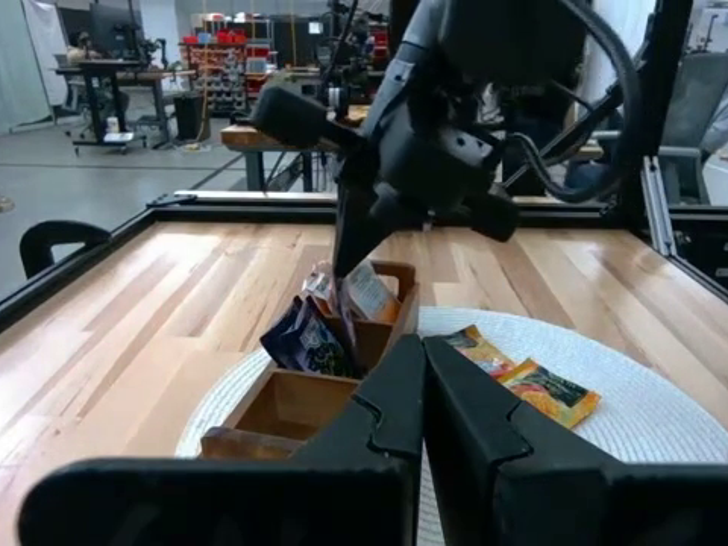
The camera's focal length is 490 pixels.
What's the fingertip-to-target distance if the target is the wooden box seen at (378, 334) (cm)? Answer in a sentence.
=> I'd put it at 26.9 cm.
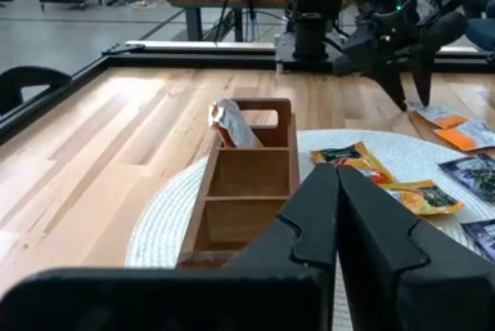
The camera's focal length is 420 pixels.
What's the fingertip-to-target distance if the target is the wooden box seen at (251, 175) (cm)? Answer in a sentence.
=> I'd put it at 27.9 cm.
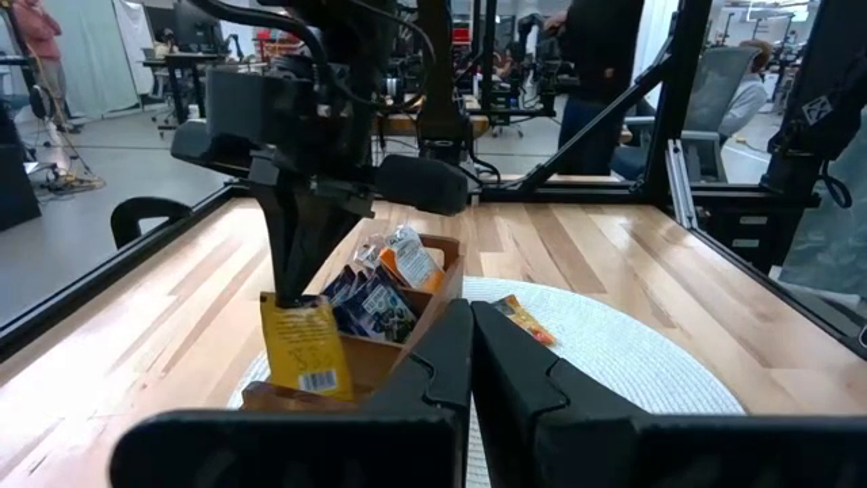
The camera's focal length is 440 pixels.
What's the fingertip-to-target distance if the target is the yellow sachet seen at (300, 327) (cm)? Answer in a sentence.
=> I'd put it at 19.3 cm.
